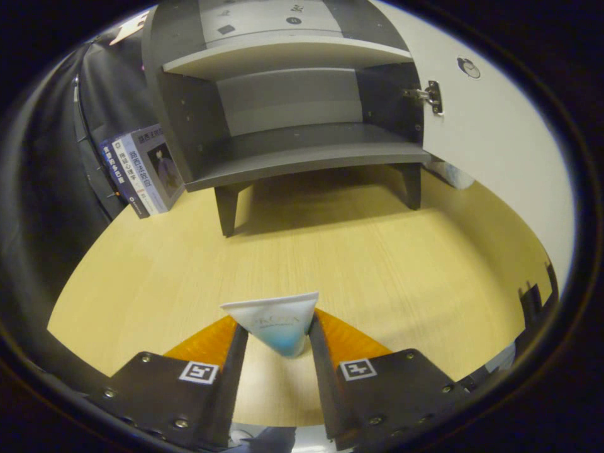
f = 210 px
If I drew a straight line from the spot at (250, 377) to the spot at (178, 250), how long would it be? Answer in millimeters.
253 millimeters
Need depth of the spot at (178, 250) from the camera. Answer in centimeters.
29.5 centimeters
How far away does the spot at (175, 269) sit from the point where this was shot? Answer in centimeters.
26.0 centimeters
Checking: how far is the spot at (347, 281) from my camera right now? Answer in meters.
0.224 meters
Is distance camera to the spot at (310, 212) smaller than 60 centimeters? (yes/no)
yes
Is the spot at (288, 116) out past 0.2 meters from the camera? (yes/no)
yes
